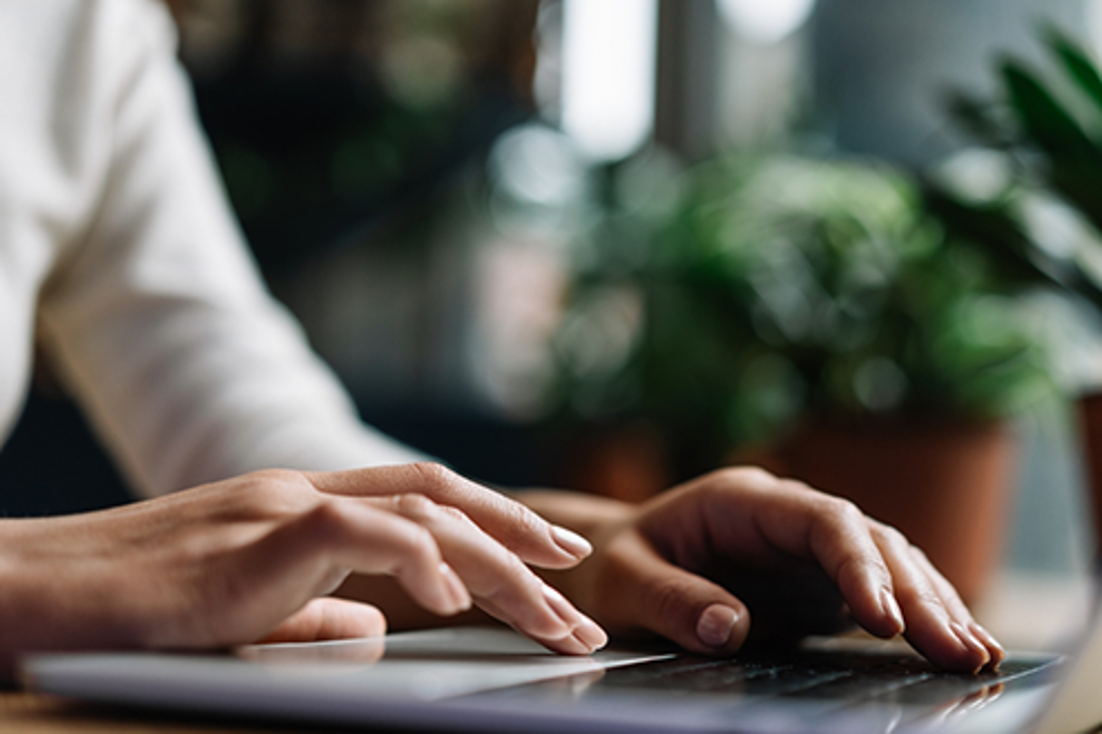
Which one's nearer, the terracotta pot at pixel (917, 485) or the laptop keyboard at pixel (813, 677)?

the laptop keyboard

